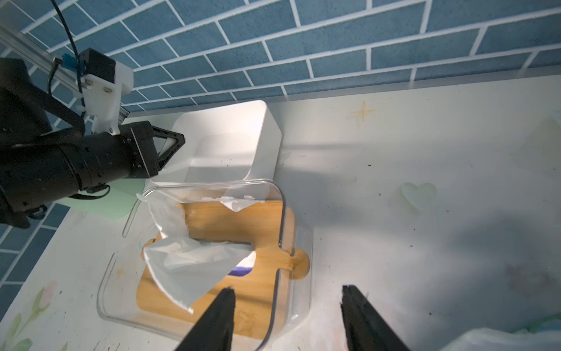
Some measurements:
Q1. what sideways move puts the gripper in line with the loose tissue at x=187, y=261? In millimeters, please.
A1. left: 80 millimeters

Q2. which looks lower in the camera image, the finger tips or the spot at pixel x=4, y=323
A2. the spot at pixel x=4, y=323

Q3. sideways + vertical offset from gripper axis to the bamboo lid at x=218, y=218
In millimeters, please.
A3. left: 73 millimeters, down: 43 millimeters

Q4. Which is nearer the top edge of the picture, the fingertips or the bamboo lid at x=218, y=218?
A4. the bamboo lid at x=218, y=218

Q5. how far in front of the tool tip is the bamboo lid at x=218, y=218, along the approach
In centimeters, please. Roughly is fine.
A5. around 11 centimeters

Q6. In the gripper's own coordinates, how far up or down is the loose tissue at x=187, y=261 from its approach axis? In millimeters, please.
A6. down: 40 millimeters

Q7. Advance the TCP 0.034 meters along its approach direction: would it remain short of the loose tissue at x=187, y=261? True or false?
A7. true

